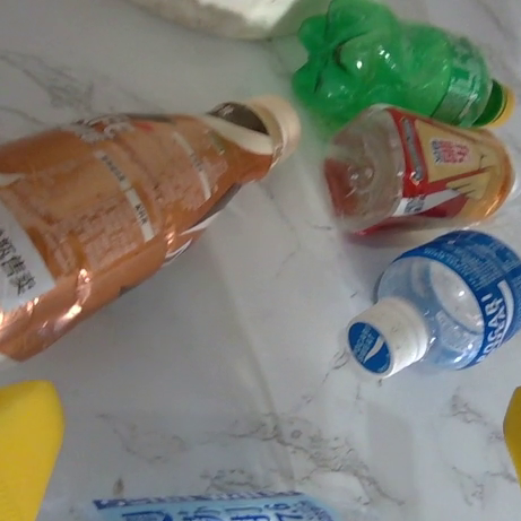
(1) Which horizontal direction in the frame leads the pale blue-labelled bottle @ [246, 517] to the green bottle @ [368, 57]?
Solution: right
(2) To head to the green bottle @ [368, 57], should the pale blue-labelled bottle @ [246, 517] move down or up in the image?
Solution: up
(3) Is the green bottle @ [368, 57] closer to the camera or farther from it than the pale blue-labelled bottle @ [246, 517]?
Solution: farther
